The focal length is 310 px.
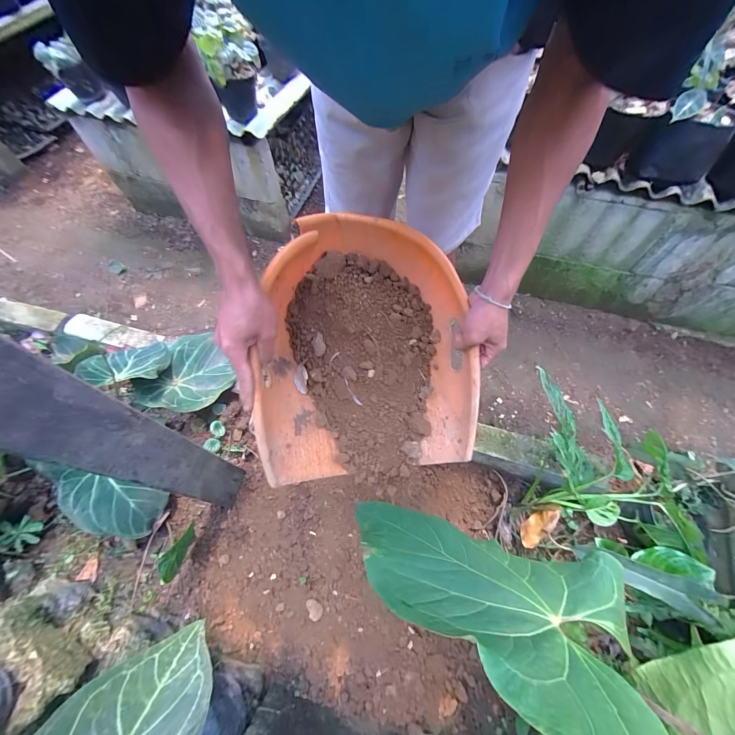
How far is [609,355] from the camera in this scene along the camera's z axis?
3.587 feet

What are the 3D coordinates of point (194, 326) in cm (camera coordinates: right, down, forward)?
(-63.4, -14.9, 114.7)

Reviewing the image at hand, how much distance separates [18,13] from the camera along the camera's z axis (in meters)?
1.431

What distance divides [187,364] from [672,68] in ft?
3.403

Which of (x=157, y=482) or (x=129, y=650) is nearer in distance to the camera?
(x=157, y=482)

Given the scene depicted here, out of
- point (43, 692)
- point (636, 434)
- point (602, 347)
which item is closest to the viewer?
point (43, 692)

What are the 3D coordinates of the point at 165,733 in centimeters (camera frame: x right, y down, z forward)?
(-25.6, 46.6, 39.8)

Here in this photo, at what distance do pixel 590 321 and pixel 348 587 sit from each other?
117.0cm

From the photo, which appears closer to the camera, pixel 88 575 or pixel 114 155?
pixel 88 575

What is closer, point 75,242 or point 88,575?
point 88,575

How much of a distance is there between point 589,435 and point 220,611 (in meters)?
1.100

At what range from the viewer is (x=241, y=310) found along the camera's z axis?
39.2 centimetres

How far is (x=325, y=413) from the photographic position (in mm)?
542

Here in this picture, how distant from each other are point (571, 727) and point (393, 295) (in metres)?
0.529

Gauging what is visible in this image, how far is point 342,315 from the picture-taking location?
1.777 feet

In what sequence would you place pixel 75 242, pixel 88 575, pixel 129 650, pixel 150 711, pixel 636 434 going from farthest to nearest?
pixel 75 242 > pixel 636 434 > pixel 88 575 > pixel 129 650 > pixel 150 711

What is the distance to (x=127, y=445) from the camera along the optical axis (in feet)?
1.524

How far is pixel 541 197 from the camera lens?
372 mm

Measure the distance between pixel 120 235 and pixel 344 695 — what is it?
1763mm

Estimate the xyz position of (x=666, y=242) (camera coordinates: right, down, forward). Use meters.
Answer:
(0.868, -0.362, 0.909)

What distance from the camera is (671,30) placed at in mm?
229

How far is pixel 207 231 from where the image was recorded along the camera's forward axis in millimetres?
371

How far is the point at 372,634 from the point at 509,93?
3.387ft
